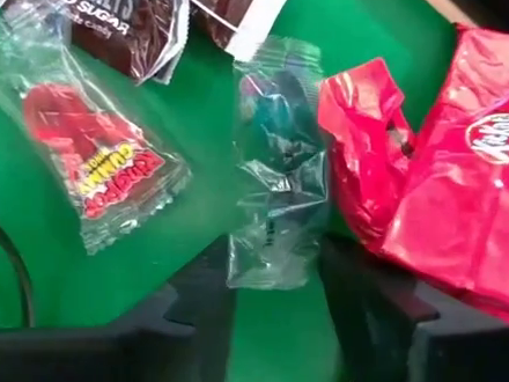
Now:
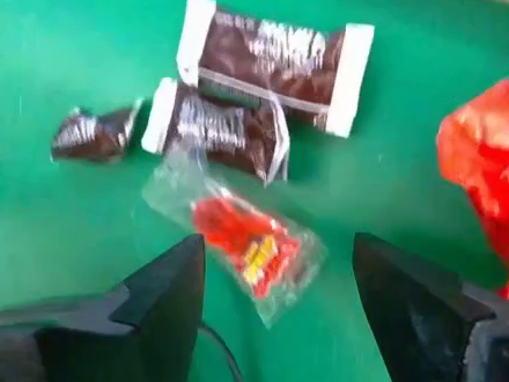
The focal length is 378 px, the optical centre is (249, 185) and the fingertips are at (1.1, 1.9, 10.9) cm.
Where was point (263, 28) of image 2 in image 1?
out of view
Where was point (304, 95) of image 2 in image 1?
[217, 1]
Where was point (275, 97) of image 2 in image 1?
out of view
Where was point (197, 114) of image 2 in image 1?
out of view
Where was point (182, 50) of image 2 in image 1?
out of view
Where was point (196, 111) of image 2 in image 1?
out of view
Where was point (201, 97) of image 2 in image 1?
out of view
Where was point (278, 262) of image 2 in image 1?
[128, 179]
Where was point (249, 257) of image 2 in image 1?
[91, 165]
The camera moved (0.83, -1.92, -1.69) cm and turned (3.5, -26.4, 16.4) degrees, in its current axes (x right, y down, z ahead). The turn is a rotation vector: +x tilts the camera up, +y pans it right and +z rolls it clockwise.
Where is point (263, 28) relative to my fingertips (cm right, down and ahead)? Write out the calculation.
Same point in image 1: out of view, so can't triangulate
Depth by eye ≈ 13.4 cm
Right of the camera = (x − centre x) × depth ÷ focal length = (263 − 249) × 13.4 ÷ 378 = 0.5 cm
Down from the camera = (y − centre y) × depth ÷ focal length = (28 − 185) × 13.4 ÷ 378 = -5.6 cm
Offset = (right, down, depth) − fingertips = (0.5, -5.6, 13.4) − (1.1, 1.9, 10.9) = (-0.6, -7.5, 2.5) cm
Between the fingers? no
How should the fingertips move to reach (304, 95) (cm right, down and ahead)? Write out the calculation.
Same point in image 1: (217, 1)
Lens distortion: small
Without the rotation = (217, 1) rotated by (-3.5, 26.4, -16.4) degrees = (344, 14)
Disparity in y = 14 − 95 = -81 px
Pixels from centre = 14 − 185 = -171 px
Depth = (focal length × move down − pixels from centre × move ahead) ÷ disparity = (378 × (-1.92) − (-171) × (-1.69)) ÷ (-81) = (-725.76 − 288.99) ÷ (-81) = -1014.75 ÷ (-81) = 12.5 cm
Right of the camera = (x − centre x) × depth ÷ focal length = (304 − 249) × 12.5 ÷ 378 = 1.8 cm
Down from the camera = (y − centre y) × depth ÷ focal length = (95 − 185) × 12.5 ÷ 378 = -3.0 cm
Offset = (right, down, depth) − fingertips = (1.8, -3.0, 12.5) − (1.1, 1.9, 10.9) = (0.7, -4.9, 1.6) cm
Between the fingers? no
